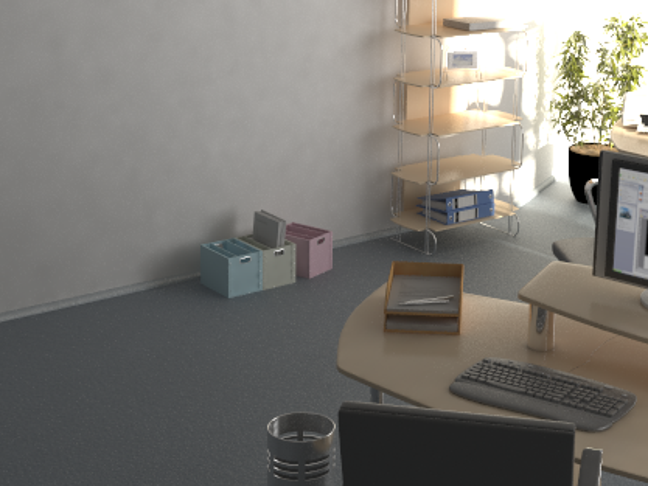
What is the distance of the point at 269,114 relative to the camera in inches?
264

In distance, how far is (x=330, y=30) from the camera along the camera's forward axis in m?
6.79

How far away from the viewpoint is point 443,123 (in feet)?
23.2

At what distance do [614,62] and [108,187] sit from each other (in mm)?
2983

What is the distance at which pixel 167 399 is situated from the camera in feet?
17.7

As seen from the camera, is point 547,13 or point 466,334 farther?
point 547,13

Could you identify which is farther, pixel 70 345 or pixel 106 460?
pixel 70 345

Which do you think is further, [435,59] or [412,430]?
[435,59]

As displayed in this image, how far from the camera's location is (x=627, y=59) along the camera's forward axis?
25.3 feet

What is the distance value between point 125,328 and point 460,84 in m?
2.05

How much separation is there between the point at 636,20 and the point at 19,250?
143 inches

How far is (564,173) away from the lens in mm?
8499

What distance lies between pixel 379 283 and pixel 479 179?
1299 millimetres

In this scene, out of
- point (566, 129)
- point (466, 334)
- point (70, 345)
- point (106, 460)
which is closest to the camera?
point (466, 334)

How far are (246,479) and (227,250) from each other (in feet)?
6.57

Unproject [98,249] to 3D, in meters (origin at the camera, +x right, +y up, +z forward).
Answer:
(-1.01, -0.02, 6.37)

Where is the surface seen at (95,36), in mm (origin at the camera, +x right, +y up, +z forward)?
(-986, 901, 6078)

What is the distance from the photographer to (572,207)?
7.85 meters

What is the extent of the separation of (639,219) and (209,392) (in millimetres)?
2215

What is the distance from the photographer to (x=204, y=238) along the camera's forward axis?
6.69m

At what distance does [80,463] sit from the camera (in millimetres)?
4913

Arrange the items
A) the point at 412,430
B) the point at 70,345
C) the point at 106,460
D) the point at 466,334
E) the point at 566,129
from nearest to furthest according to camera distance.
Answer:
the point at 412,430 < the point at 466,334 < the point at 106,460 < the point at 70,345 < the point at 566,129

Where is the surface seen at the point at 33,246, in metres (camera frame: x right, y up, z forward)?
(-1.26, -0.01, 6.19)
